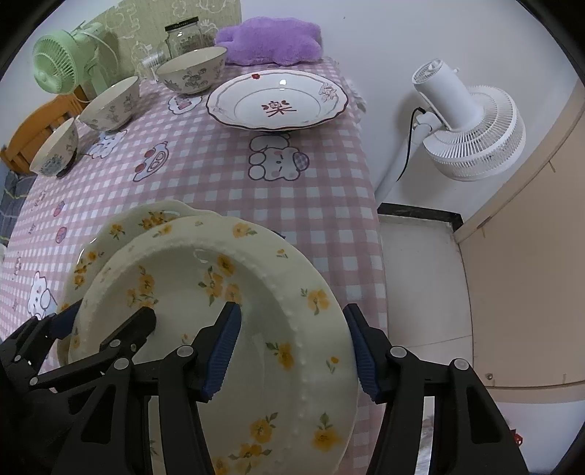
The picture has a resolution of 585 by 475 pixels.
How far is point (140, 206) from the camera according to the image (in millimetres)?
157

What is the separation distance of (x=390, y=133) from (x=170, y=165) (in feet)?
2.12

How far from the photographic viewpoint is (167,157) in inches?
9.03

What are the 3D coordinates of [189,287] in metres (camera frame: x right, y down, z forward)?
(-0.067, 0.024, 0.137)

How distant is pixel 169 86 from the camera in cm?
24.9

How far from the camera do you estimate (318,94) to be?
0.850 feet

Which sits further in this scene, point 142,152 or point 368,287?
point 142,152

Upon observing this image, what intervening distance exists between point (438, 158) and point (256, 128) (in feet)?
1.34

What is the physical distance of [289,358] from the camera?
9.9cm

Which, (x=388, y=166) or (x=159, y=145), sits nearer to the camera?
(x=159, y=145)

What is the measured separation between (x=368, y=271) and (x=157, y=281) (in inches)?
6.32

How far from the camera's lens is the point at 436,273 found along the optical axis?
36.86 inches

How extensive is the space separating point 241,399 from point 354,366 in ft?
0.23

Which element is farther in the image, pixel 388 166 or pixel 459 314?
pixel 459 314

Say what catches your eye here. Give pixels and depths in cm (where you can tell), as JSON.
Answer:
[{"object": "red character", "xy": [277, 100], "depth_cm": 26.6}, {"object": "white fan", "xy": [467, 121]}, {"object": "larger scalloped yellow-flower plate", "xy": [109, 234], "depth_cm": 15.3}]

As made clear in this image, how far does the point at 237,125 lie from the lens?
0.658ft

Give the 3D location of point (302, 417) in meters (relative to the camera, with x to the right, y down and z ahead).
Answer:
(0.005, 0.074, 0.080)

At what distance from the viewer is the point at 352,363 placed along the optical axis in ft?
0.29
